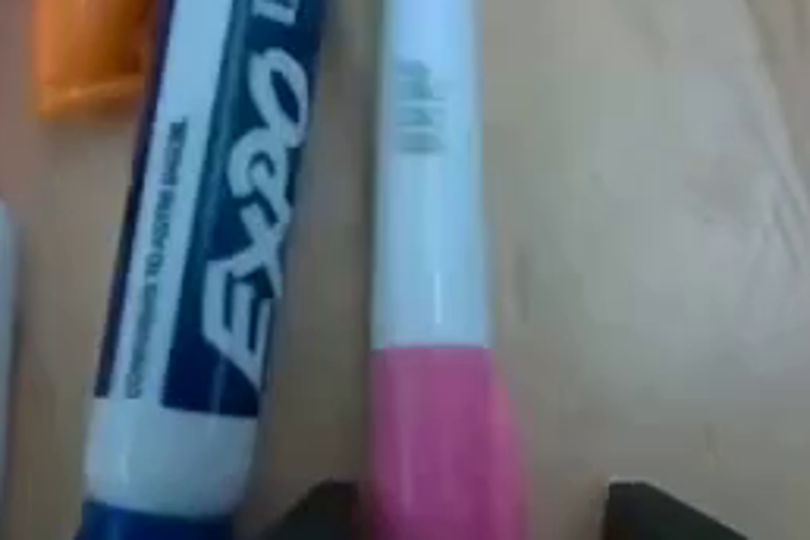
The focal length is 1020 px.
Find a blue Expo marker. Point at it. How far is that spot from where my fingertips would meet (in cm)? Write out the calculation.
Where the fingertips would meet: pixel (486, 515), depth ≈ 10.9 cm
Blue Expo marker: pixel (202, 180), depth ≈ 9.8 cm
Ahead = object depth - fingertip depth = 9.8 - 10.9 = -1.1 cm
Right of the fingertips ≈ -2.8 cm
Down from the fingertips ≈ -3.4 cm
Straight-line distance = √(ahead² + right² + down²) = √((-1.1)² + (-2.8)² + (-3.4)²) = 4.5 cm
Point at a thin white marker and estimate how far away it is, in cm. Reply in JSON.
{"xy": [431, 309], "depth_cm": 10.1}
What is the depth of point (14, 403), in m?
0.114
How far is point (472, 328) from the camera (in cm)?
10.2
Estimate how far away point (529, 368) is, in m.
0.111
